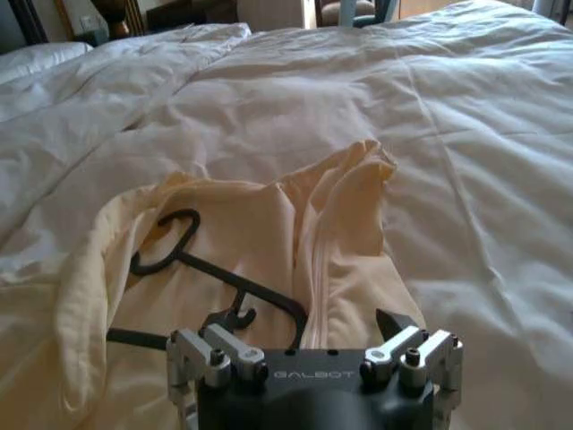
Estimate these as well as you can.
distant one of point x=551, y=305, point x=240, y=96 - Point x=240, y=96
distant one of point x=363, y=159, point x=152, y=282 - Point x=363, y=159
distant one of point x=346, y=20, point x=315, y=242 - Point x=346, y=20
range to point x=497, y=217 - 30.3 cm
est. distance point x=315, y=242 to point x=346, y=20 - 142.7 cm
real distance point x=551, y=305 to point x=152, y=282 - 36.1 cm
